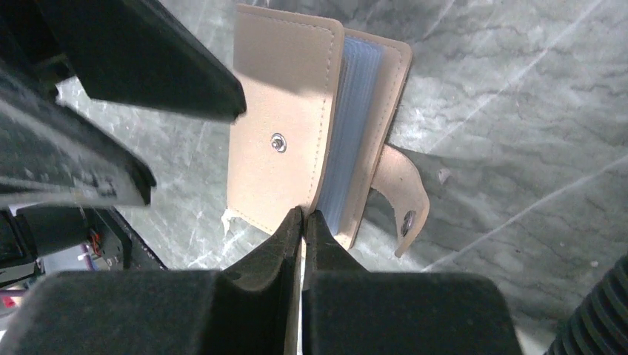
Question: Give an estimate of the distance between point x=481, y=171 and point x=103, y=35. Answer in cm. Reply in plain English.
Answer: The distance of point x=481, y=171 from point x=103, y=35 is about 14.1cm.

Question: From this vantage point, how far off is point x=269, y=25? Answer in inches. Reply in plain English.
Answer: Point x=269, y=25 lies at roughly 4.8in from the camera.

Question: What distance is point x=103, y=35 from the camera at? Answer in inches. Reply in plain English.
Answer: Measured from the camera, point x=103, y=35 is 4.1in away.

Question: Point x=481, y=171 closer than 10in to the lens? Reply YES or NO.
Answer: YES

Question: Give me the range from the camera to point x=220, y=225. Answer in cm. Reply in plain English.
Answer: From the viewpoint of this photo, point x=220, y=225 is 24.1cm away.

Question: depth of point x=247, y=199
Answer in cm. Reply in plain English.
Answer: From where the picture was taken, point x=247, y=199 is about 16.6cm away.

